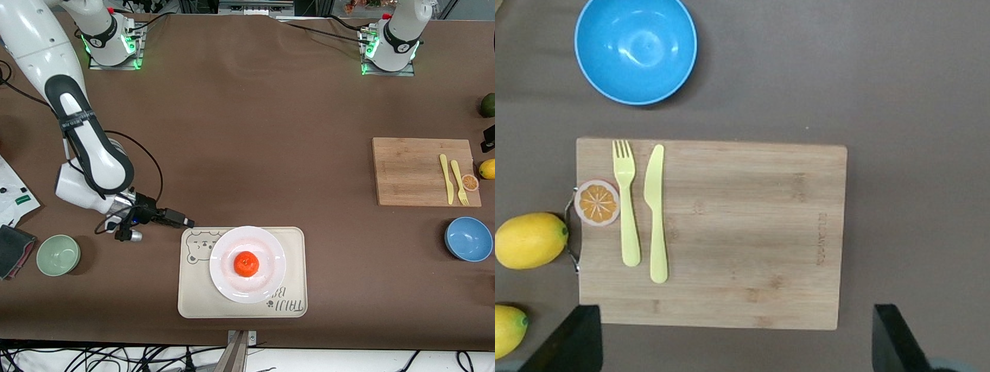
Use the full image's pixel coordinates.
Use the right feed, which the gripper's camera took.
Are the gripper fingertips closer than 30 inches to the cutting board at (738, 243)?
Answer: Yes
